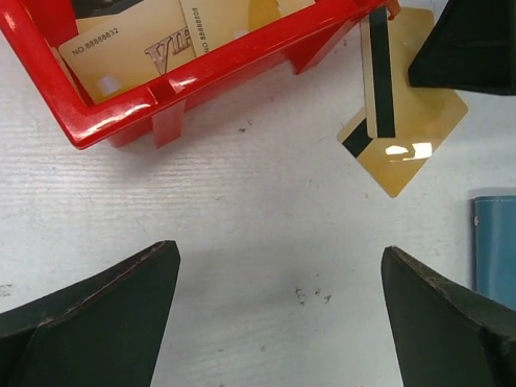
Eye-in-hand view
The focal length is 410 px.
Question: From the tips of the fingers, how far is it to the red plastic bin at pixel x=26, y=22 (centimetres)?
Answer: 11

